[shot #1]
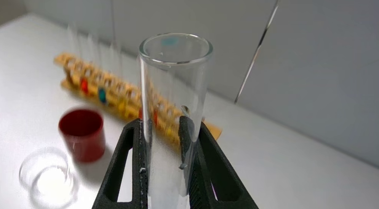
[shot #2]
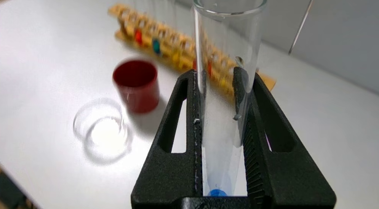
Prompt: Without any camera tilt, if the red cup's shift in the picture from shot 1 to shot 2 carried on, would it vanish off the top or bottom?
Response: top

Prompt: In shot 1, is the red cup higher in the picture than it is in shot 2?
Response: no

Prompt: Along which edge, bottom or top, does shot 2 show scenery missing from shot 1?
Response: bottom

